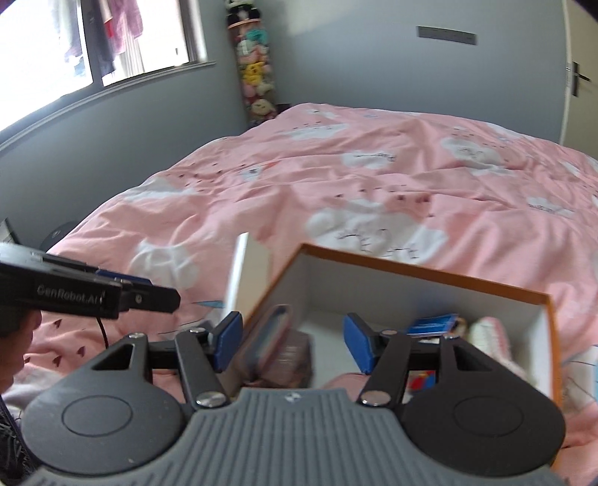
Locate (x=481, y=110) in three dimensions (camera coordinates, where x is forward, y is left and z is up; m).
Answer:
(1.472, -1.325, 1.003)

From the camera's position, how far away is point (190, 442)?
0.04m

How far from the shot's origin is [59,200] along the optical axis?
3.467ft

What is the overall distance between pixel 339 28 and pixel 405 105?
778mm

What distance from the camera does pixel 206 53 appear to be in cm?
164.2

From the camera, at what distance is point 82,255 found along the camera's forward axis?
33.6 cm

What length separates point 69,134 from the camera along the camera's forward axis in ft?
3.30

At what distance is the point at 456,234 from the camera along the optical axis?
403mm

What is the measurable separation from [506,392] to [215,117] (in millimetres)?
2246

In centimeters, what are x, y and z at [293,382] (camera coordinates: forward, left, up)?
(23.5, 0.0, -11.7)

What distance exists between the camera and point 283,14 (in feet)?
5.42

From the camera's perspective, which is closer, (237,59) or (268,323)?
(268,323)

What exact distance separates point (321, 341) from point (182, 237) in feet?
0.92

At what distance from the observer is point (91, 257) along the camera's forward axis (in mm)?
343

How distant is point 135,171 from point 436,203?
1.62m

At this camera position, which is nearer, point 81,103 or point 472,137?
point 472,137

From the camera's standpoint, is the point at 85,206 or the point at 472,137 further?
the point at 85,206

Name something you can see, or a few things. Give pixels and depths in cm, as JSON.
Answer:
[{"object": "white-and-pink knitted bunny", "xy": [489, 333], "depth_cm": 22.4}, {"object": "orange-rimmed white box", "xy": [418, 271], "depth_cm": 26.8}, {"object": "blue card", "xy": [432, 325], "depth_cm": 27.2}, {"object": "pink pouch", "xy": [269, 344], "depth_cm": 24.2}, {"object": "pink cloud-print bedspread", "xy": [373, 187], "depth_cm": 52.3}]
